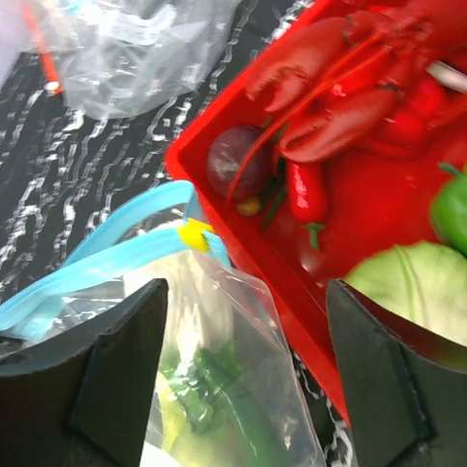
Suppose something hits the zipper located at <82, 272> on the side opposite the red lobster located at <348, 123>. Does the zipper located at <82, 272> move right or left in the image?
1: right 2: left
=> 1
Seen from behind a backlit sign showing this photo, does the yellow slider located at <194, 233> appear to the left or right of the red lobster located at <348, 123>?
1: right 2: left
=> 1
If an editor dragged the two together until they overlapped, respecting occlusion by depth, which of the red lobster located at <348, 123> or the zipper located at <82, 272> would stay fully visible?
1: the red lobster 2: the zipper
=> 2
To swap the places of the zipper located at <82, 272> and the yellow slider located at <194, 233>, which way in the image must the zipper located at <82, 272> move, left or right?
1: left 2: right
=> 2
